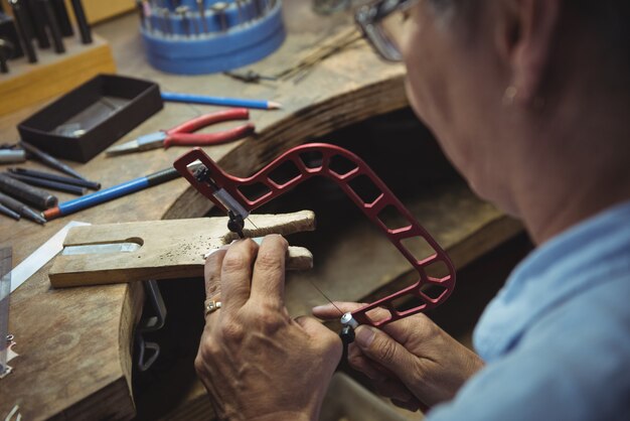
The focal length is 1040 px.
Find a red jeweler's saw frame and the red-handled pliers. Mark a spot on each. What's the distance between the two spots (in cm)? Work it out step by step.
Red jeweler's saw frame: pixel (340, 175), depth: about 66.0 cm
Red-handled pliers: pixel (188, 134), depth: about 80.8 cm
Gap in the image plane: about 12.0 cm
Depth gap = 80.8 - 66.0 = 14.8 cm
Distance = sqrt(gap in the image plane^2 + depth gap^2) = sqrt(12.0^2 + 14.8^2) = 19.1 cm
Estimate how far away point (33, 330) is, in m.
0.634
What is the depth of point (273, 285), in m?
0.621
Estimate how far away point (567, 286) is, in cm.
48.7
